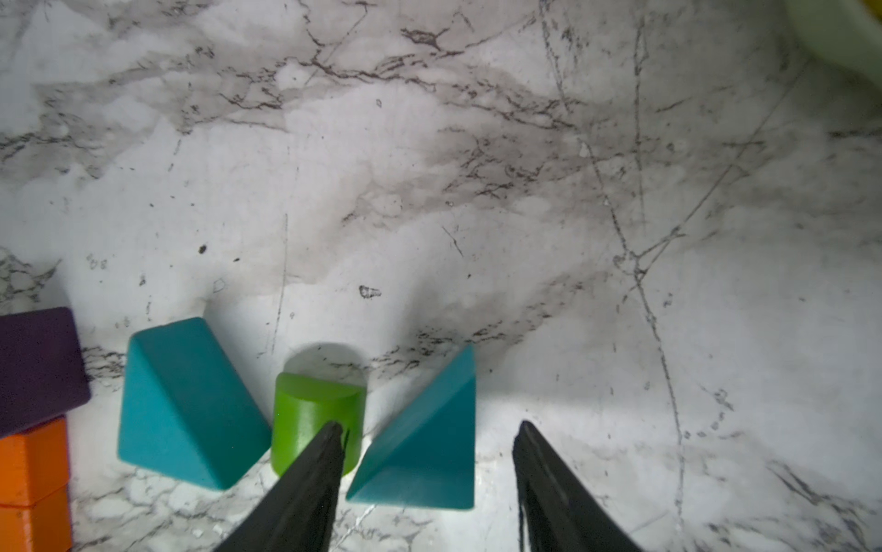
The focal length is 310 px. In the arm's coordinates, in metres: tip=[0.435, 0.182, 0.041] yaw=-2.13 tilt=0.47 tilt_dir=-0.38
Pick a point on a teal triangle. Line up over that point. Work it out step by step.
Teal triangle: at (426, 445)
Going straight down, the gripper lands at: (434, 447)
Offset right in the image ≈ -0.002 m
Offset up in the image ≈ 0.002 m
Image right, in the arm's axes = (cos(yaw), sin(yaw)) = (cos(-2.13), sin(-2.13)) = (-0.531, -0.848)
Image up, in the arm's axes = (-sin(yaw), cos(yaw)) = (0.848, -0.531)
Move = offset right * image right + offset up * image up = -0.002 * (-0.531, -0.848) + 0.002 * (0.848, -0.531) = (0.003, 0.001) m
New position = tip + move = (0.435, 0.182) + (0.003, 0.001) = (0.438, 0.183) m
Length of the move = sqrt(0.003^2 + 0.001^2) = 0.003 m
Already lined up (within 0.02 m)? 0.003 < 0.02, so yes
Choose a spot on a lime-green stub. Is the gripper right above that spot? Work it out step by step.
Lime-green stub: at (311, 415)
Going straight down, the gripper lands at: (434, 447)
Offset right in the image ≈ -0.044 m
Offset up in the image ≈ 0.003 m
Image right, in the arm's axes = (cos(yaw), sin(yaw)) = (cos(-2.13), sin(-2.13)) = (-0.531, -0.848)
Image up, in the arm's axes = (-sin(yaw), cos(yaw)) = (0.848, -0.531)
Move = offset right * image right + offset up * image up = -0.044 * (-0.531, -0.848) + 0.003 * (0.848, -0.531) = (0.026, 0.036) m
New position = tip + move = (0.435, 0.182) + (0.026, 0.036) = (0.461, 0.218) m
Length of the move = sqrt(0.026^2 + 0.036^2) = 0.044 m
Lined up (within 0.02 m)? 0.044 >= 0.02, so no
